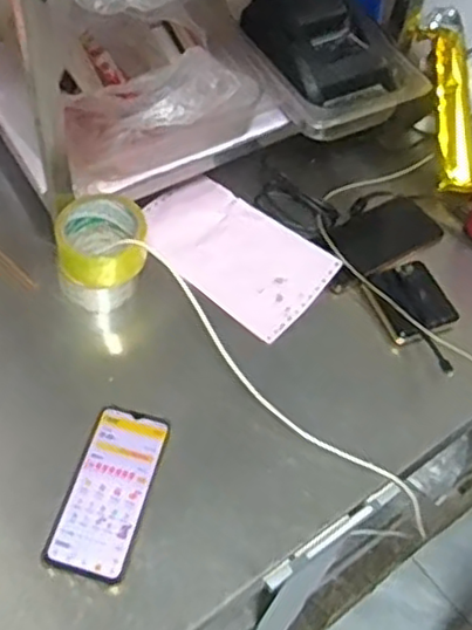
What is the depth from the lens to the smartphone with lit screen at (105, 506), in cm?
72.7
